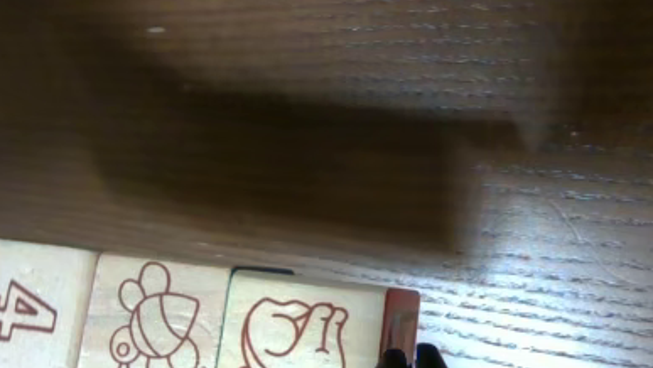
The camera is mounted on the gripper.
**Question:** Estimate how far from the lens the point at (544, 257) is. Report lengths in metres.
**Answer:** 0.125 metres.

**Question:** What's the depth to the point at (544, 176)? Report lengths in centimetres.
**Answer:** 12.1 centimetres.

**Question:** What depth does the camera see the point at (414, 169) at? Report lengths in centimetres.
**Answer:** 13.5 centimetres.

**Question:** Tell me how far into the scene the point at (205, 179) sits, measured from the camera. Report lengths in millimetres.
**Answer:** 166 millimetres.

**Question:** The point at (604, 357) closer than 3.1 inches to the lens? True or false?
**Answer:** False.

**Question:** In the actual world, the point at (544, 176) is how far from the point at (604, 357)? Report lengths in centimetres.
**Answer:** 4.7 centimetres.

